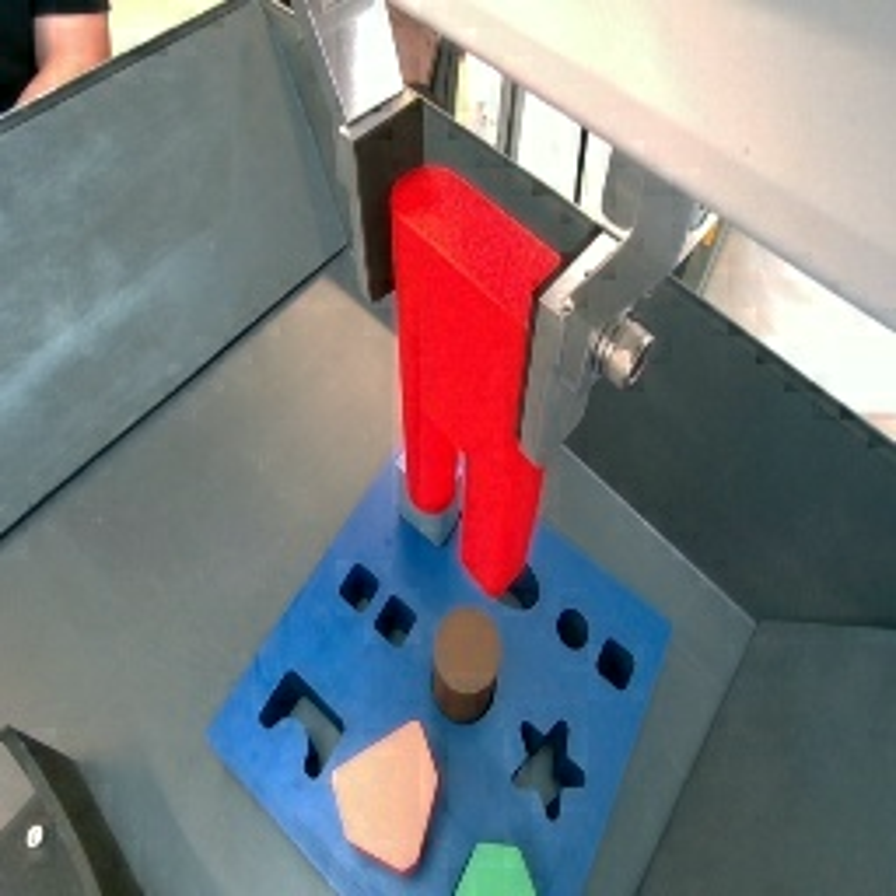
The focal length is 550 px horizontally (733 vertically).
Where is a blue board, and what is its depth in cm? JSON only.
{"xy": [355, 642], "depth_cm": 37.5}
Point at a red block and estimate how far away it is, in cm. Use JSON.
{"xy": [467, 274], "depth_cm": 12.5}
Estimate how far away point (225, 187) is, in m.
0.543
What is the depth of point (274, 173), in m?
0.569
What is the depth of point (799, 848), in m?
0.314
